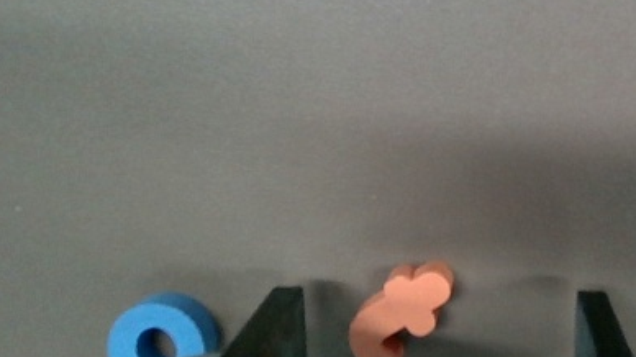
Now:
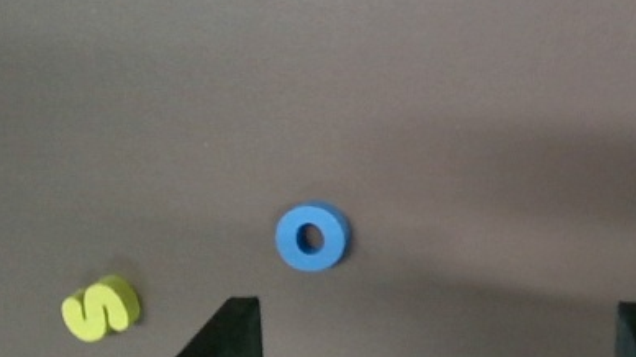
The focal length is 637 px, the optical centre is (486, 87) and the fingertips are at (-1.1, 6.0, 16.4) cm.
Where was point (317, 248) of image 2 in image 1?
out of view
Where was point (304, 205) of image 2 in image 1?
[149, 302]
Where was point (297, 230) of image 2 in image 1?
[138, 337]
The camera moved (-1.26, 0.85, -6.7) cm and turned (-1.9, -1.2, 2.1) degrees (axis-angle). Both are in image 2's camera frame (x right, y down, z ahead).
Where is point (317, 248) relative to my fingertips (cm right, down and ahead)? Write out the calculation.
In image 1: out of view, so can't triangulate
Estimated depth ≈ 23.4 cm
Right of the camera = (x - centre x) × depth / focal length = (317 - 486) × 23.4 / 637 = -6.2 cm
Down from the camera = (y - centre y) × depth / focal length = (248 - 87) × 23.4 / 637 = 5.9 cm
Offset = (right, down, depth) - fingertips = (-6.2, 5.9, 23.4) - (-1.1, 6.0, 16.4) = (-5.1, -0.1, 7.0) cm
Between the fingers? no
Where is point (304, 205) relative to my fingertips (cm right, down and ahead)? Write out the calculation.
In image 1: (149, 302)
Lens distortion: small
Without the rotation = (149, 302) rotated by (1.9, 1.2, -2.1) degrees = (177, 288)
Disparity in x = 177 - 304 = -127 px
Pixels from centre = 177 - 486 = -309 px
Depth = (focal length × move right - pixels from centre × move ahead) / disparity = (637 × (-1.26) - (-309) × (-6.7)) / (-127) = (-802.62 - 2070.3) / (-127) = -2872.92 / (-127) = 22.6 cm
Right of the camera = (x - centre x) × depth / focal length = (304 - 486) × 22.6 / 637 = -6.5 cm
Down from the camera = (y - centre y) × depth / focal length = (205 - 87) × 22.6 / 637 = 4.2 cm
Offset = (right, down, depth) - fingertips = (-6.5, 4.2, 22.6) - (-1.1, 6.0, 16.4) = (-5.4, -1.8, 6.2) cm
Between the fingers? no
